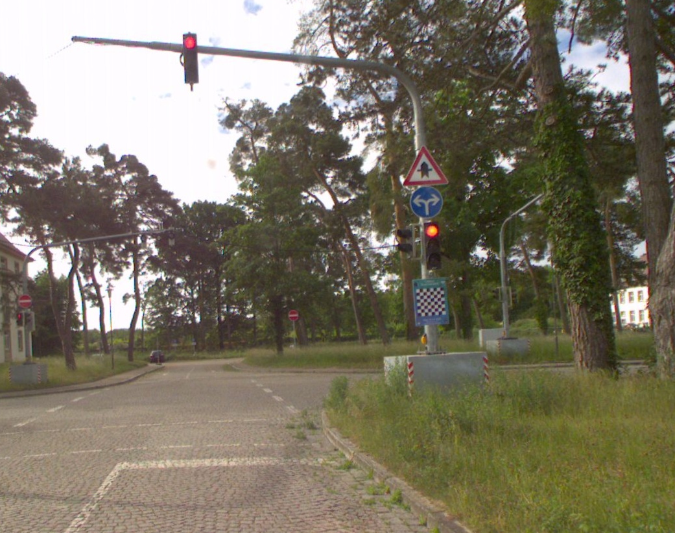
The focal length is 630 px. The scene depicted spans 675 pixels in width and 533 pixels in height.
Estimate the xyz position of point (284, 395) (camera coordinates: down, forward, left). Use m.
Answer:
(3.60, 17.57, 1.59)

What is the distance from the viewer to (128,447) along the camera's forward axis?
29.1 feet

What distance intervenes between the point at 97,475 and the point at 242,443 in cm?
268

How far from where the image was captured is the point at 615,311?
43.8 feet

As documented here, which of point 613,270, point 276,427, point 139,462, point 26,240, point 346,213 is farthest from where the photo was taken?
point 346,213

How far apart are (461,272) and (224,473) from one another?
36477mm

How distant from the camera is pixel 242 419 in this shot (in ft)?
40.0

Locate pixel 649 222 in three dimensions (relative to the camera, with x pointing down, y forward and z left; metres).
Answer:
(-0.70, 13.26, -5.45)

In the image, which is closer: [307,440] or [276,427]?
[307,440]

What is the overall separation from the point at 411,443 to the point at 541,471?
1.81 meters

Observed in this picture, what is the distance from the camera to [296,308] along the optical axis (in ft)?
138

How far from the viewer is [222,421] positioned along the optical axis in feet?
39.4

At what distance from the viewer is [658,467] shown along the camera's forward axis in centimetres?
530

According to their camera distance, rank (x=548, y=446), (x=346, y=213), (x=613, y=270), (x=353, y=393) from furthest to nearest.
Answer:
1. (x=346, y=213)
2. (x=613, y=270)
3. (x=353, y=393)
4. (x=548, y=446)

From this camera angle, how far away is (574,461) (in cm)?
596

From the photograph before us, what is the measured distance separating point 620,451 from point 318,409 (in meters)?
8.50

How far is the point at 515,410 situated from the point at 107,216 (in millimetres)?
26572

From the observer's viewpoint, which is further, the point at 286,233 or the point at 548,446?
the point at 286,233

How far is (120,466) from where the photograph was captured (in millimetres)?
7425

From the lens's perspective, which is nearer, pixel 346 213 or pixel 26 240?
pixel 26 240

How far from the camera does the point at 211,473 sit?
714cm

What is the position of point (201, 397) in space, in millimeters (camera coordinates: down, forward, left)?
(3736, 17620, 4014)

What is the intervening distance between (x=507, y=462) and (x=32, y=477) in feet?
17.4
